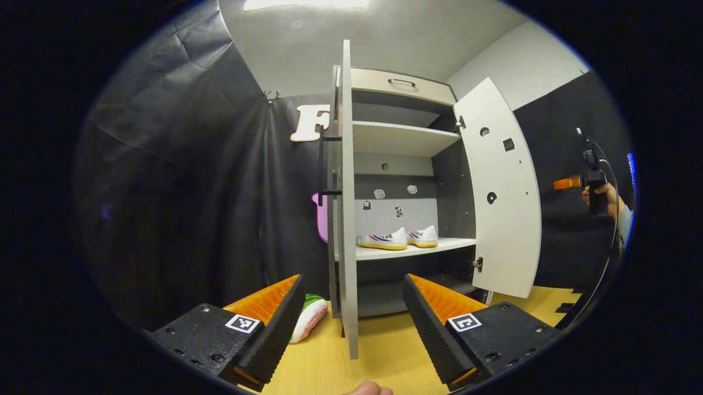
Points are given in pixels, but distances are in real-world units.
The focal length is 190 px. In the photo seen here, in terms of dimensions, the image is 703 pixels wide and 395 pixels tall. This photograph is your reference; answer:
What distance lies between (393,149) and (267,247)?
0.80 m

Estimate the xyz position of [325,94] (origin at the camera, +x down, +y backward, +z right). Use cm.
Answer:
(-74.9, -103.5, -17.0)

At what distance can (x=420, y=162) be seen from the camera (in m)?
0.82

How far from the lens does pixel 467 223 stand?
1.925ft

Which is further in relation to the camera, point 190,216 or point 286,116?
point 286,116

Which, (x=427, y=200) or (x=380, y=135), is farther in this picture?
(x=427, y=200)

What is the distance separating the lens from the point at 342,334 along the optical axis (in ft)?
1.43

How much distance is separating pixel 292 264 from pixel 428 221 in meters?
0.70

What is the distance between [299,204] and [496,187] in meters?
0.85

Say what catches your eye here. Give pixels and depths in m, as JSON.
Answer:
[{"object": "open shoe cabinet", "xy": [401, 138], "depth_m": 0.645}]

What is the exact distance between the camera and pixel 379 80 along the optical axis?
0.57 meters

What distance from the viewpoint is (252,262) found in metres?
0.78

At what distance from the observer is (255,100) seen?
82.3 centimetres

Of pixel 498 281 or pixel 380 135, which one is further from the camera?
pixel 380 135

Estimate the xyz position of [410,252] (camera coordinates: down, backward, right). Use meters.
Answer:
(0.172, -0.483, 0.163)

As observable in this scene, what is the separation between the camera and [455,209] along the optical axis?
0.67 metres

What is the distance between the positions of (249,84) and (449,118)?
981 millimetres

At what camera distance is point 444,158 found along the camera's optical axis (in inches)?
28.68
